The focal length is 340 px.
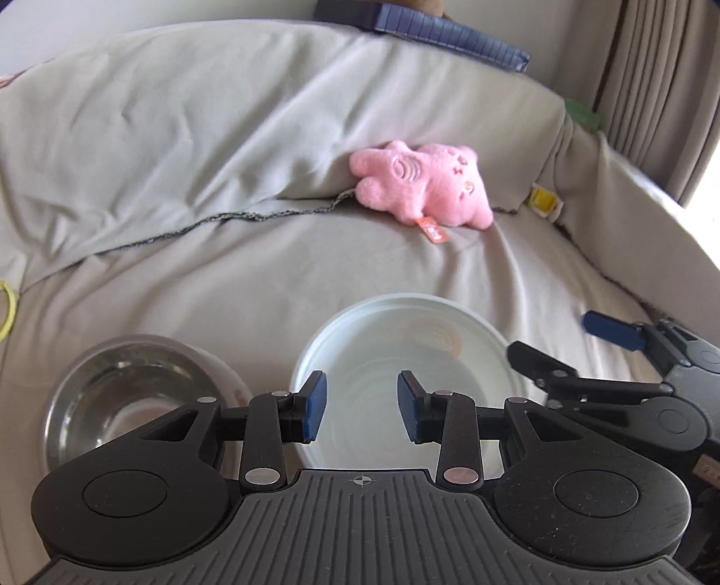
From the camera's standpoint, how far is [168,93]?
313 mm

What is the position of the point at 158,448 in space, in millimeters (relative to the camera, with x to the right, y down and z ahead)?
(-47, 36, 62)

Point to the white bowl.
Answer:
(407,360)

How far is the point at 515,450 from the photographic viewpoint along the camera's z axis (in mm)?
71

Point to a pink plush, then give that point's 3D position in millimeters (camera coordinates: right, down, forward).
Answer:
(423,187), at (94, -162, 480)

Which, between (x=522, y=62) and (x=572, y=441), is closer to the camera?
(x=572, y=441)

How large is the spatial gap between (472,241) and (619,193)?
37.7 cm

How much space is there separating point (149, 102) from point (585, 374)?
2.199 feet

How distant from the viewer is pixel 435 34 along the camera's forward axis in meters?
0.39

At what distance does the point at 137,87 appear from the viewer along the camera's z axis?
0.937 ft

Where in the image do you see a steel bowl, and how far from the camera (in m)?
(131, 396), 0.223 m

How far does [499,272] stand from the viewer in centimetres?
46.3

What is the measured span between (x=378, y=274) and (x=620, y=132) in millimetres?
852

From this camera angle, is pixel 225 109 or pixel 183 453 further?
pixel 225 109

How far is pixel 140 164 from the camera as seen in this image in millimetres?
353

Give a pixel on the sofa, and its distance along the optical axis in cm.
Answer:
(225, 270), 37.2 cm

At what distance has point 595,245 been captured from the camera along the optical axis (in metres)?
0.57

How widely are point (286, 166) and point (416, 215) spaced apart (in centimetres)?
20.7

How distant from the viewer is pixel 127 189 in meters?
0.37

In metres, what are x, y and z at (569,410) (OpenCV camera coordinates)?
(0.098, 0.054, 0.129)

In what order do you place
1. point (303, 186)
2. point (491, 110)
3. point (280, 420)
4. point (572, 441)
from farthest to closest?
point (491, 110) → point (303, 186) → point (280, 420) → point (572, 441)
